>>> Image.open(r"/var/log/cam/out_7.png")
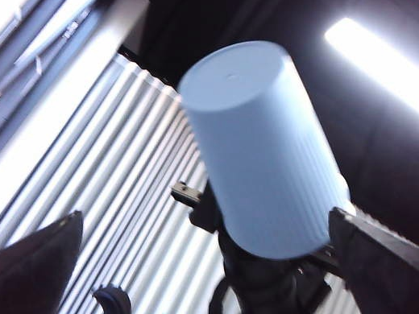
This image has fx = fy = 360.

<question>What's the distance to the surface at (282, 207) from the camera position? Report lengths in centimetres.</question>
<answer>22.4</answer>
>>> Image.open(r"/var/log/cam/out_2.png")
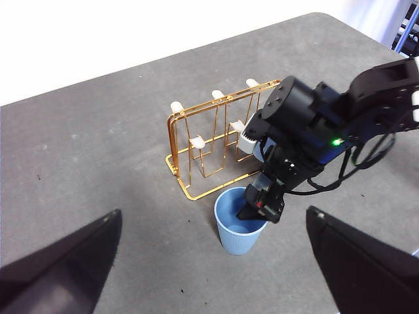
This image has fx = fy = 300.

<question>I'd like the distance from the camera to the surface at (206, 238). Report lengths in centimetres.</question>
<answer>53.4</answer>
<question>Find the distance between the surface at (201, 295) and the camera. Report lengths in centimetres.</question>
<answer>47.3</answer>
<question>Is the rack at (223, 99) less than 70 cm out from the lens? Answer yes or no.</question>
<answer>yes</answer>
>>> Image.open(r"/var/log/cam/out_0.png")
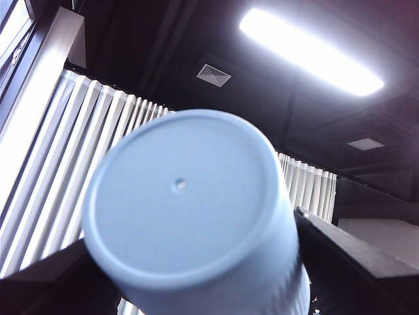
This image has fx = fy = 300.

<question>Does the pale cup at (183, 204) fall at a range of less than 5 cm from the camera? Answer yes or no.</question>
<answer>no</answer>
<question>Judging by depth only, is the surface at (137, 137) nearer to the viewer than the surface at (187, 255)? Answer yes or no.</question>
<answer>no</answer>
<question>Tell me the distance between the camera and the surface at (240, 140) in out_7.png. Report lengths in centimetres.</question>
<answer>21.1</answer>
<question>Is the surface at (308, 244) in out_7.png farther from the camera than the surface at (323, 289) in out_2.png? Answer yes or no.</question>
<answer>no</answer>
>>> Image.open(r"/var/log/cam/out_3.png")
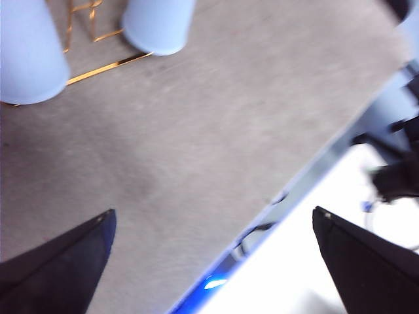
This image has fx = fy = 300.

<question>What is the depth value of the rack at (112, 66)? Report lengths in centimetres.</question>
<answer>39.8</answer>
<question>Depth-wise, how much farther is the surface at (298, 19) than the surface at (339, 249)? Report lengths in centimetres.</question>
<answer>48.0</answer>
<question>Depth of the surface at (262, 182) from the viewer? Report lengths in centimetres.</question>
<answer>43.6</answer>
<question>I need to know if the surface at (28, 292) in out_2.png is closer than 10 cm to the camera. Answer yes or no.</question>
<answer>yes</answer>
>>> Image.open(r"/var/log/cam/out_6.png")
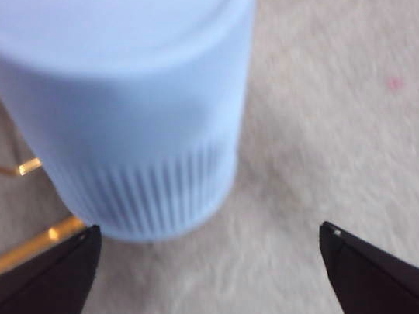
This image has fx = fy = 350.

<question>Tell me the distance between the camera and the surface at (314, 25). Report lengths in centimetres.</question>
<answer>23.9</answer>
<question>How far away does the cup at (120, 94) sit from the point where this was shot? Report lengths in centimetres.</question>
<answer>9.8</answer>
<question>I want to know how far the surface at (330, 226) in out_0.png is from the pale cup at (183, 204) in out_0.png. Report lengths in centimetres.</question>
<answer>5.9</answer>
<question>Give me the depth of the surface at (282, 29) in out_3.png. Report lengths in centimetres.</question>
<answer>56.0</answer>
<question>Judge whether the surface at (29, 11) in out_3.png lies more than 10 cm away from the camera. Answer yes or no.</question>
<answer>yes</answer>
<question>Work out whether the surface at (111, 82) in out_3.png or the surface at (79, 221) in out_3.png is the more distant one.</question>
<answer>surface at (111, 82) in out_3.png</answer>
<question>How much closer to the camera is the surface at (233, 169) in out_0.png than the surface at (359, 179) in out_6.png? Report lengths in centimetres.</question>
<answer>12.5</answer>
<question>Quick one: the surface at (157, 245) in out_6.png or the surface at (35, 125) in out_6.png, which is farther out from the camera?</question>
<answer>surface at (157, 245) in out_6.png</answer>
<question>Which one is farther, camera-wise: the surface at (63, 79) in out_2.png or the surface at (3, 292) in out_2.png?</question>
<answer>surface at (63, 79) in out_2.png</answer>
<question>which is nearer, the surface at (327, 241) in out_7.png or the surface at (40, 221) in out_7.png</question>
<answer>surface at (327, 241) in out_7.png</answer>
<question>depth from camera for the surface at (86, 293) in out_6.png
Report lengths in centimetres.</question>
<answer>11.8</answer>
